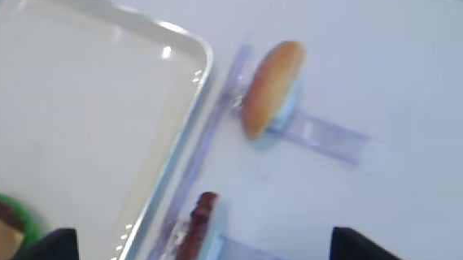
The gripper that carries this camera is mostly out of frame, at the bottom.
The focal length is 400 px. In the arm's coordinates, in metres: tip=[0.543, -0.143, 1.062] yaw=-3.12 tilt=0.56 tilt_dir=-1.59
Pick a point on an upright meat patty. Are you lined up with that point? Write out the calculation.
Upright meat patty: pixel (193, 240)
Spot straight below the gripper: (196, 246)
Offset right in the picture ≈ -0.002 m
Offset up in the picture ≈ 0.004 m
Picture right, in the arm's axes = (cos(yaw), sin(yaw)) = (cos(-3.12), sin(-3.12)) = (-1.000, -0.022)
Picture up, in the arm's axes = (-sin(yaw), cos(yaw)) = (0.022, -1.000)
Move = offset right × picture right + offset up × picture up = -0.002 × (-1.000, -0.022) + 0.004 × (0.022, -1.000) = (0.002, -0.004) m
Target = tip + move = (0.543, -0.143) + (0.002, -0.004) = (0.545, -0.147) m
Distance to move = √(0.002² + (-0.004)²) = 0.004 m
Lined up (within 0.02 m)? 0.004 < 0.02, so yes
